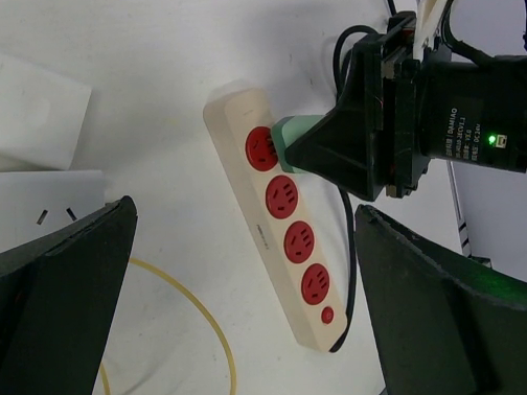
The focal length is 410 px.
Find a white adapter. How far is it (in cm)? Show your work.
Position in the image: (25, 110)
Edges: (10, 157), (40, 67)
Apparent size = sqrt((40 - 10)**2 + (157 - 67)**2) = 95 px
Real size ~ 5.2 cm
Distance = focal length * real size / apparent size = 410 * 5.2 / 95 = 22.4 cm
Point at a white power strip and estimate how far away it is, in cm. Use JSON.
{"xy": [238, 118], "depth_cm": 32.0}
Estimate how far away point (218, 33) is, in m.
0.346
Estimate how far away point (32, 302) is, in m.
0.085
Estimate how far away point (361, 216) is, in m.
0.142
